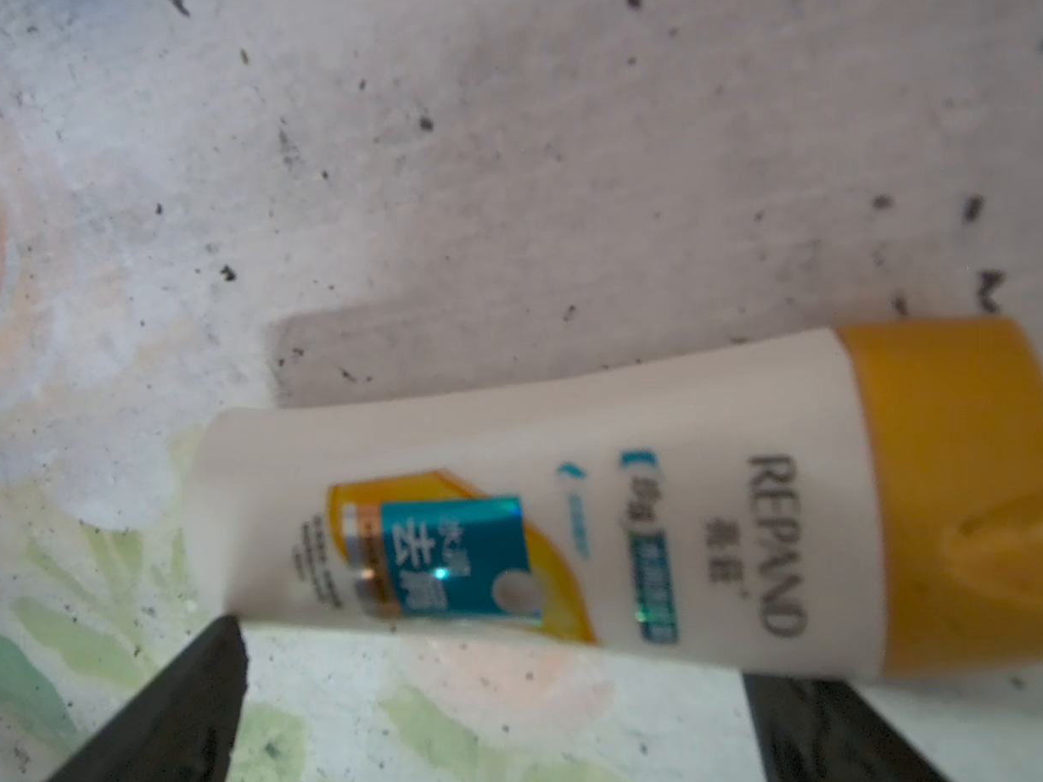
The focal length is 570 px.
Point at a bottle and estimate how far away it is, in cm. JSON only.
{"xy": [797, 504], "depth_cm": 6.7}
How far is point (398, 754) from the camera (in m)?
0.136
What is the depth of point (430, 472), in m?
0.085
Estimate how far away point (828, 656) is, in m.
0.070
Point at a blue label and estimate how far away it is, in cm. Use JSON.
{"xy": [457, 546], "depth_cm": 8.2}
